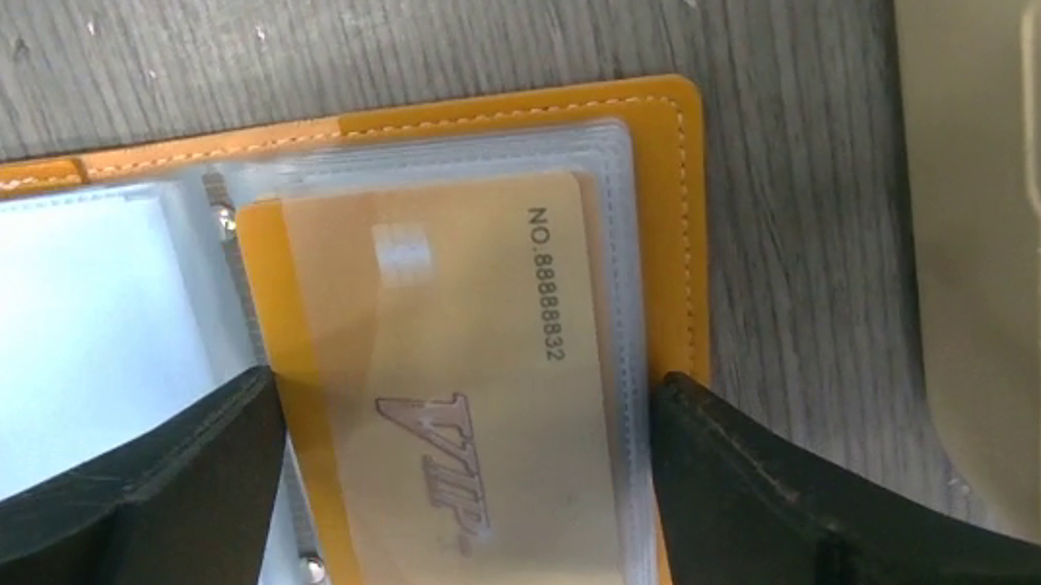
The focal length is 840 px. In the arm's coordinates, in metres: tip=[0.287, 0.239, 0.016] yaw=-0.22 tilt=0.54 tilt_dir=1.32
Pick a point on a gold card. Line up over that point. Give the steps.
Gold card: at (424, 280)
Spot straight below the gripper: (462, 388)
Gap right in the image ≈ -0.006 m
Gap up in the image ≈ 0.025 m
Image right, in the arm's axes = (cos(yaw), sin(yaw)) = (cos(-0.22), sin(-0.22)) = (0.976, -0.218)
Image up, in the arm's axes = (-sin(yaw), cos(yaw)) = (0.218, 0.976)
Move = gap right × image right + gap up × image up = -0.006 × (0.976, -0.218) + 0.025 × (0.218, 0.976) = (0.000, 0.026) m
Target = tip + move = (0.287, 0.239) + (0.000, 0.026) = (0.287, 0.265) m
Length of the move = √(0.000² + 0.026²) = 0.026 m
Lined up before the move (within 0.02 m)? 0.026 ≥ 0.02, so no
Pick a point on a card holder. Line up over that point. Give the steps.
Card holder: at (28, 296)
Spot straight below the gripper: (462, 388)
Gap right in the image ≈ -0.071 m
Gap up in the image ≈ 0.020 m
Image right, in the arm's axes = (cos(yaw), sin(yaw)) = (cos(-0.22), sin(-0.22)) = (0.976, -0.218)
Image up, in the arm's axes = (-sin(yaw), cos(yaw)) = (0.218, 0.976)
Move = gap right × image right + gap up × image up = -0.071 × (0.976, -0.218) + 0.020 × (0.218, 0.976) = (-0.065, 0.035) m
Target = tip + move = (0.287, 0.239) + (-0.065, 0.035) = (0.222, 0.274) m
Length of the move = √((-0.065)² + 0.035²) = 0.074 m
Lined up before the move (within 0.02 m)? 0.074 ≥ 0.02, so no
